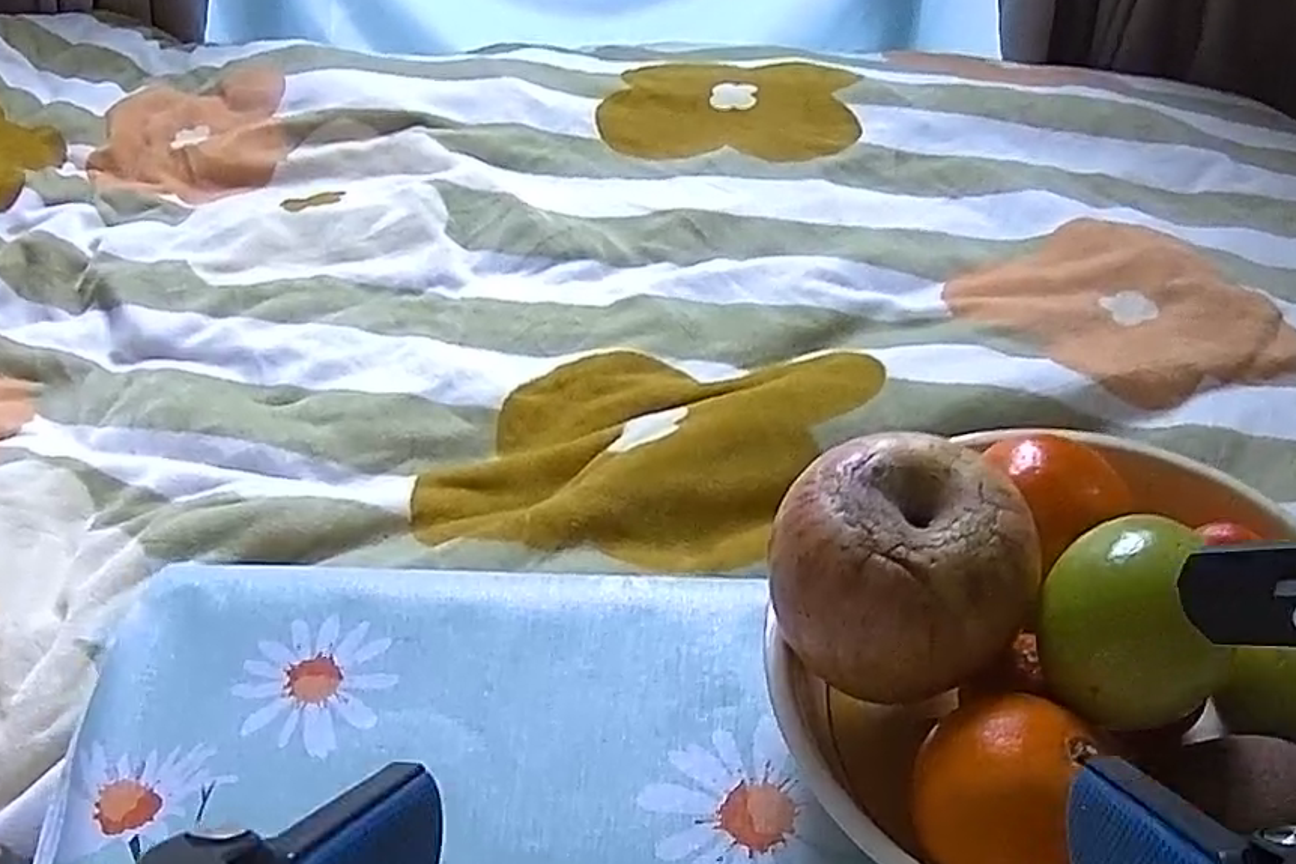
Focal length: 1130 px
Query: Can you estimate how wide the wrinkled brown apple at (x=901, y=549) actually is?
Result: 6.8 centimetres
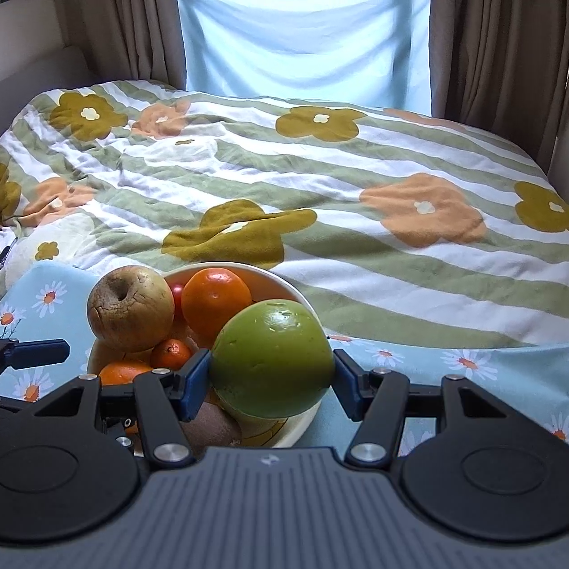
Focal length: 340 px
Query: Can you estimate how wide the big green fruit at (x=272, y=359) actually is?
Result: 4.7 centimetres
